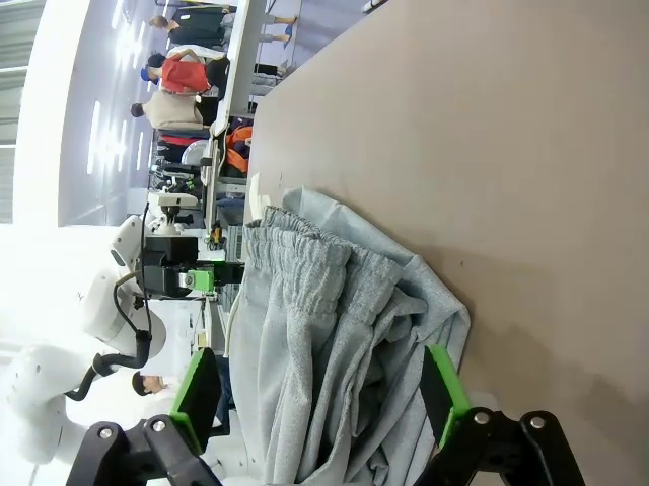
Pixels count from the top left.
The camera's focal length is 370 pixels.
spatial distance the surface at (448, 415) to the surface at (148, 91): 21.9 feet.
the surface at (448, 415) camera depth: 0.3 feet.
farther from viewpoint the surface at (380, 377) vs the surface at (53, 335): The surface at (53, 335).
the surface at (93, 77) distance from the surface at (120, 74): 4.0 feet.
